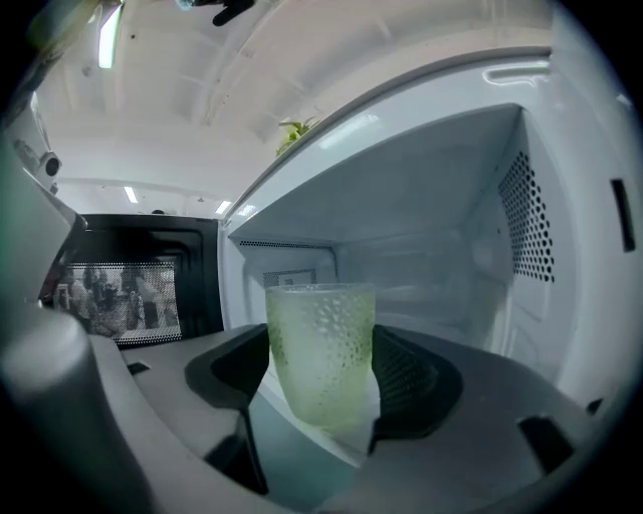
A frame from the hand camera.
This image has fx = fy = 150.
If I'm looking through this camera, how far away is the cup near (319, 352)?
1: 3.3 centimeters
2: 7.2 centimeters
2

Is point (196, 318) nearer to the camera than point (358, 186), or the other way round?
1: point (358, 186)
2: point (196, 318)
1

Who is nearer to the camera, point (252, 283) or point (254, 356)?
1: point (252, 283)
2: point (254, 356)
2

